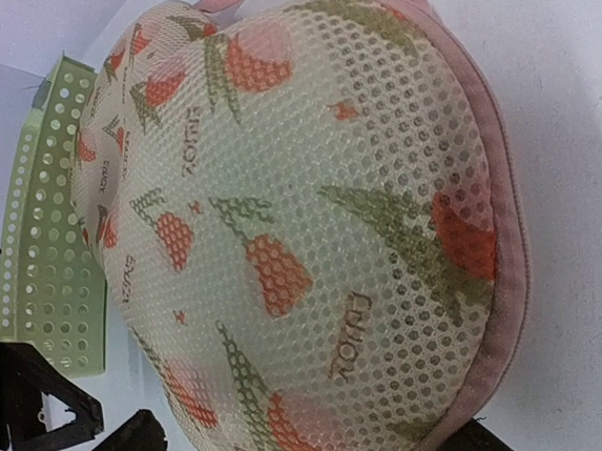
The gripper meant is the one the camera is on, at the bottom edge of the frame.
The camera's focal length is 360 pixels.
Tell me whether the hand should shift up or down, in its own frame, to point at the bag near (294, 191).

Up.

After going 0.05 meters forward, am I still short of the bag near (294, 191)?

No.

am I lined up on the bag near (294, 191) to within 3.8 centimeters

No.

